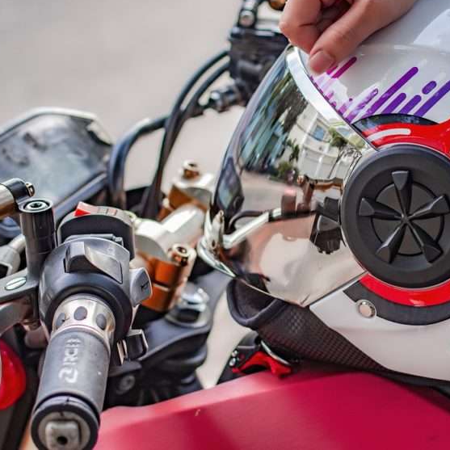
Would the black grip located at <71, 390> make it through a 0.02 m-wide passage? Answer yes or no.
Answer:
no
